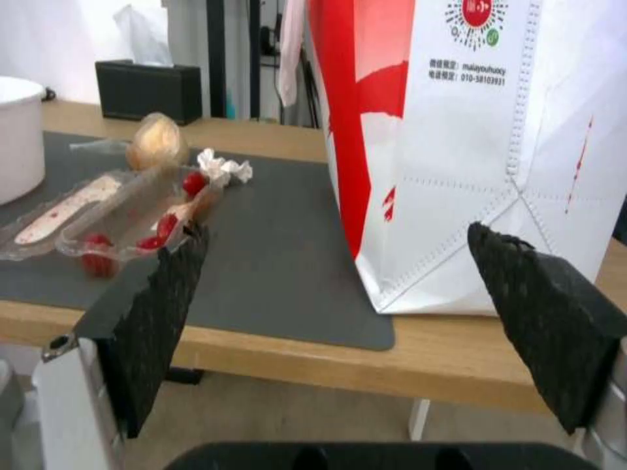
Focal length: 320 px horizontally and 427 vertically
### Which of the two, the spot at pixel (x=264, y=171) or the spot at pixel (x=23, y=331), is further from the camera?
the spot at pixel (x=264, y=171)

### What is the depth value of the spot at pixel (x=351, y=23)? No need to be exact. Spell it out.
two hundred sixty-eight millimetres

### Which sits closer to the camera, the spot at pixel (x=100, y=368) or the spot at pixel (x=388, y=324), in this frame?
the spot at pixel (x=100, y=368)

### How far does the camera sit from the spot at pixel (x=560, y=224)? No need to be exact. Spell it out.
two hundred sixty-one millimetres

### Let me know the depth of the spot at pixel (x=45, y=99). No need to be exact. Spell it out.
eight hundred forty-seven millimetres

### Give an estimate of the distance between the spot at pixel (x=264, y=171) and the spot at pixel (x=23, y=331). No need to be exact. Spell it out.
three hundred seventy-eight millimetres

